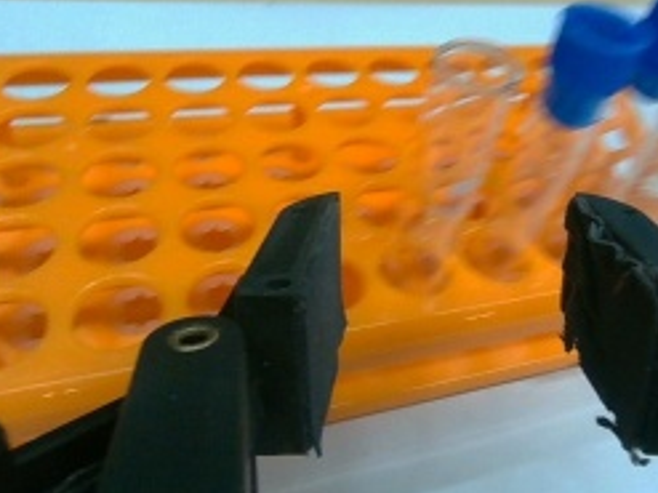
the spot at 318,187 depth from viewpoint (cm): 16.2
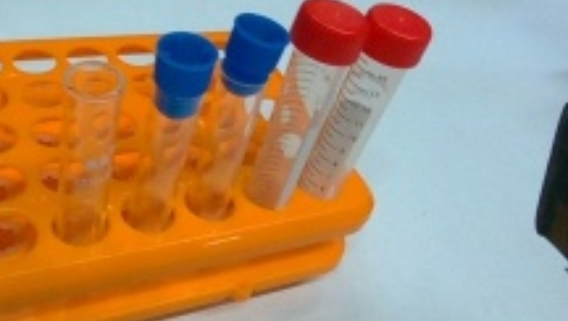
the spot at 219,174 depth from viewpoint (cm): 18.6
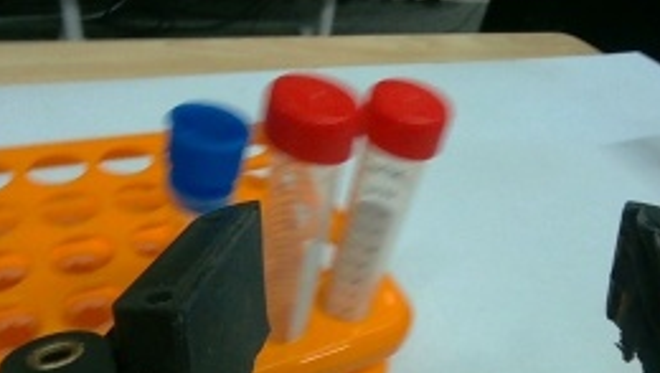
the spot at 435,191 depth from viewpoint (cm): 31.3
